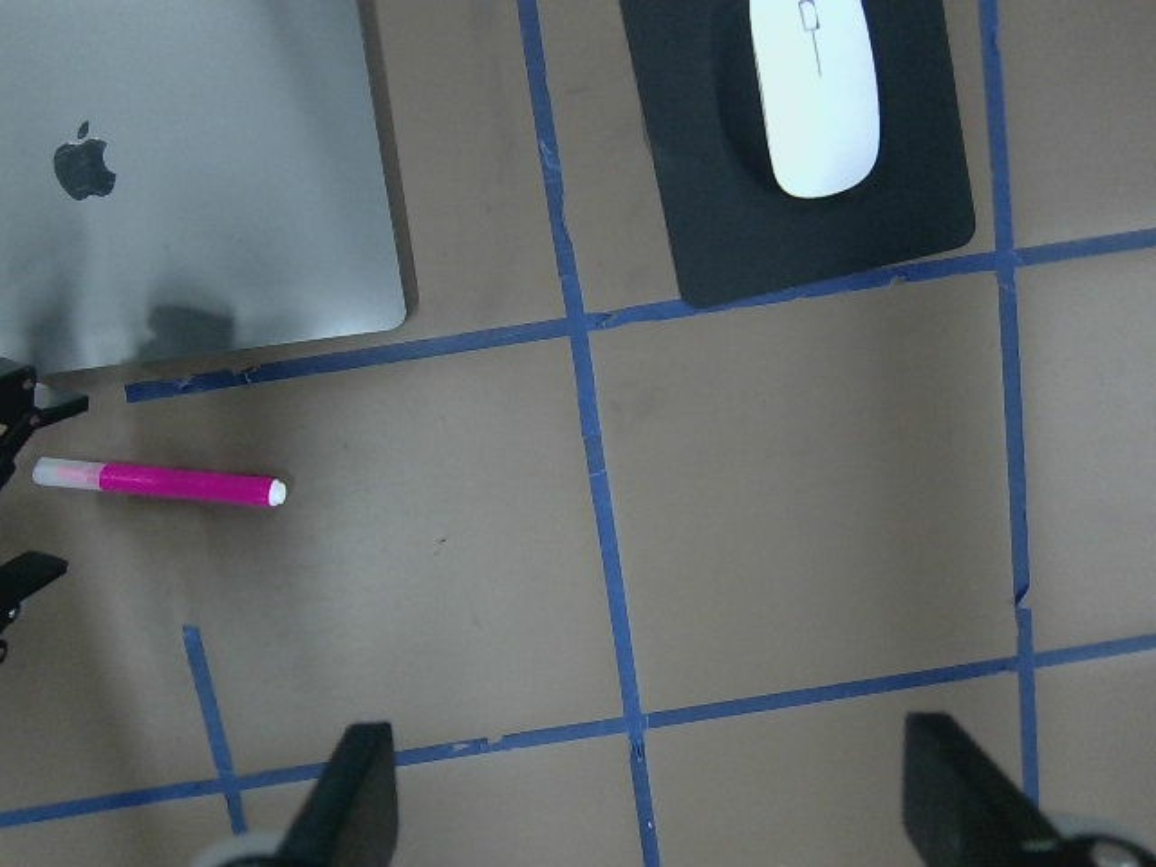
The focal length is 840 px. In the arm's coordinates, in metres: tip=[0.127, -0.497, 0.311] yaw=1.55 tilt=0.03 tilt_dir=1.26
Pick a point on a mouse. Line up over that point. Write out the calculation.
Mouse: at (813, 44)
Spot straight below the gripper: (591, 476)
Offset right in the picture ~ 0.112 m
Offset up in the picture ~ 0.219 m
Picture right, in the arm's axes = (cos(yaw), sin(yaw)) = (cos(1.55), sin(1.55)) = (0.021, 1.000)
Picture up, in the arm's axes = (-sin(yaw), cos(yaw)) = (-1.000, 0.021)
Move = offset right * picture right + offset up * picture up = 0.112 * (0.021, 1.000) + 0.219 * (-1.000, 0.021) = (-0.217, 0.117) m
New position = tip + move = (0.127, -0.497) + (-0.217, 0.117) = (-0.090, -0.380) m
Length of the move = sqrt((-0.217)**2 + 0.117**2) = 0.247 m
Lined up before the move (within 0.02 m)? 0.247 >= 0.02, so no
